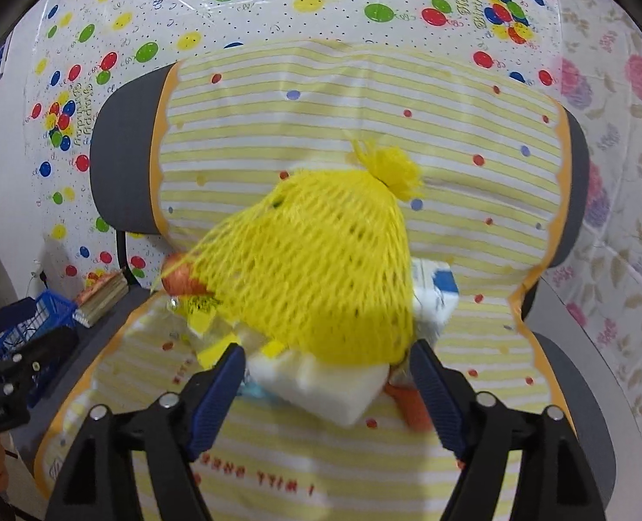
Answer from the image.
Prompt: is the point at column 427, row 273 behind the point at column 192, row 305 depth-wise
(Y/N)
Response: N

